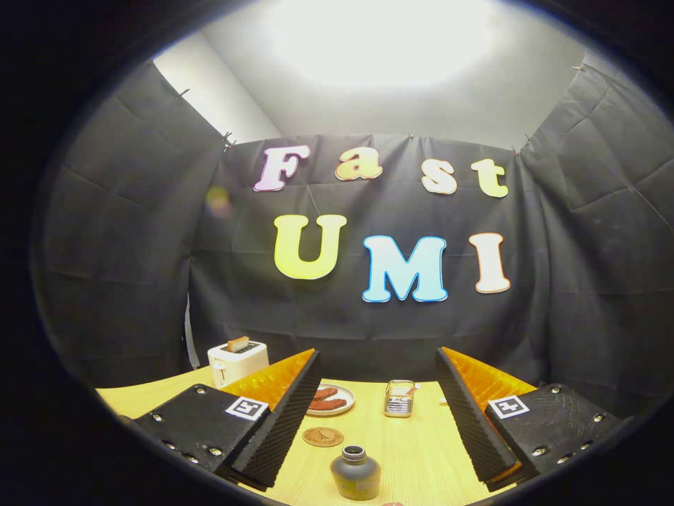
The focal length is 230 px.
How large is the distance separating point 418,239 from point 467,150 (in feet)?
2.209

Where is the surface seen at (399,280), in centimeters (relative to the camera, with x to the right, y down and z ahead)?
(23.3, 12.1, 84.0)

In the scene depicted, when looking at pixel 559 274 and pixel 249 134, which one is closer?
pixel 559 274

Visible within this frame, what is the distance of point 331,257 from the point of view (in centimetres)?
93.4

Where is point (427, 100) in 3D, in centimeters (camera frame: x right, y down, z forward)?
(78.3, -175.8, 165.0)

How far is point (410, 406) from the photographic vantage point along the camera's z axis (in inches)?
16.74

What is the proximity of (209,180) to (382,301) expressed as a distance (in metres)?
1.316

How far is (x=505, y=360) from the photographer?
0.633 m

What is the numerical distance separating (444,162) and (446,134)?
148.6 centimetres

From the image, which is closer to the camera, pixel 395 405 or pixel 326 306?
pixel 395 405

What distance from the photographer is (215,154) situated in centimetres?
127.0

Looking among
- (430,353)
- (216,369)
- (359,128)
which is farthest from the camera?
(359,128)

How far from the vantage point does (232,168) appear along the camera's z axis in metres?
1.266

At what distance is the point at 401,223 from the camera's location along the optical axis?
91.2 cm

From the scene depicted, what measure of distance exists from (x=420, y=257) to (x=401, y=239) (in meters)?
0.115

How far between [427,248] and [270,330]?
0.759 meters

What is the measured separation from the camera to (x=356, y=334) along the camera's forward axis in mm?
820

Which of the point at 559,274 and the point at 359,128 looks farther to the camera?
the point at 359,128

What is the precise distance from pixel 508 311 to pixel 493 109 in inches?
87.33

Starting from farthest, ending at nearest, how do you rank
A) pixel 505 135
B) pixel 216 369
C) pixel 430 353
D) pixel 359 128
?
pixel 359 128
pixel 505 135
pixel 430 353
pixel 216 369

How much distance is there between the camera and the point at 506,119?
1438 mm

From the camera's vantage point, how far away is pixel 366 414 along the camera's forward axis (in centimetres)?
44.8

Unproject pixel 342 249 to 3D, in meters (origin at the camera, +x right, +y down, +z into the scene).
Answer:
(0.023, -0.018, 0.934)
